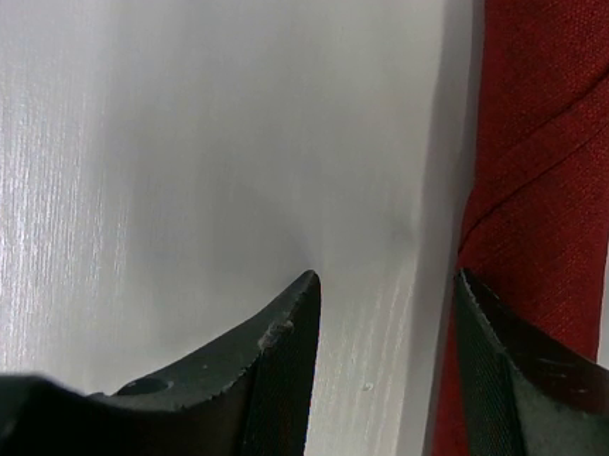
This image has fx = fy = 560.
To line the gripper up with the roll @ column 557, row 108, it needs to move four centimetres right.
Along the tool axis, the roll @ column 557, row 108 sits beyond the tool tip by three centimetres.
